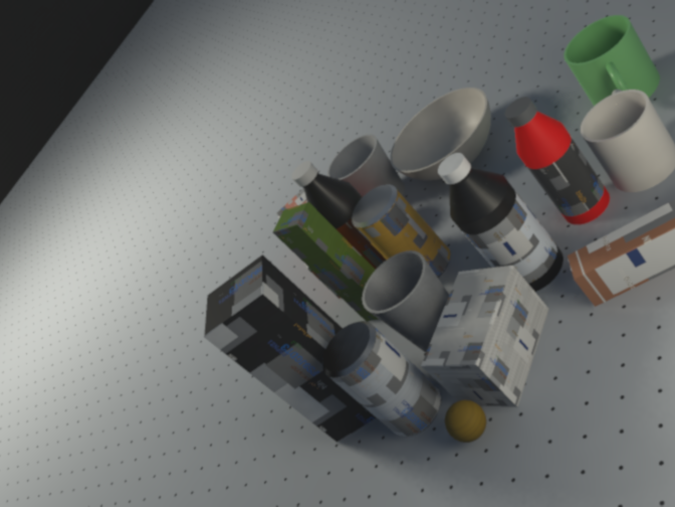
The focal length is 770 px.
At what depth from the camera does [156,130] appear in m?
2.262

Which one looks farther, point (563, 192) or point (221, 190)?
point (221, 190)

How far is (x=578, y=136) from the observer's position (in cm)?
94.0

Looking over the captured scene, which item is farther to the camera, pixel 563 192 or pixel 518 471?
pixel 563 192

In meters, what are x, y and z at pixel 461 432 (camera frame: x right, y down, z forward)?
(0.116, 0.166, 0.716)

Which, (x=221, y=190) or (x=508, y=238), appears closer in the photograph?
(x=508, y=238)

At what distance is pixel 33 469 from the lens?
4.363 feet

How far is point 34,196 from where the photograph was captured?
272.8 centimetres

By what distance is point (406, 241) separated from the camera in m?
0.902

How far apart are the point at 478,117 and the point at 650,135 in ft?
1.143

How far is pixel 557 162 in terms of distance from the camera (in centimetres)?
78.2

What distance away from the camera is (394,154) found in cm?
110.6

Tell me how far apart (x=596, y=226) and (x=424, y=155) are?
36.2cm

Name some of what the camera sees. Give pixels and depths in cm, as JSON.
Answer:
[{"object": "bottle", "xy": [499, 222], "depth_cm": 75.9}, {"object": "mug", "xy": [634, 148], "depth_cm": 77.1}, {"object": "bowl", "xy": [442, 134], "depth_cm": 113.1}, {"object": "ball", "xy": [465, 420], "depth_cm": 71.5}]

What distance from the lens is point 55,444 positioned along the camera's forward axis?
1338 millimetres

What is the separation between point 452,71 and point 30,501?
971 mm

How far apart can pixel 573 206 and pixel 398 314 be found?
224 mm

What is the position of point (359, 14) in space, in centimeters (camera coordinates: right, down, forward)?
(5.0, -54.6, 177.3)
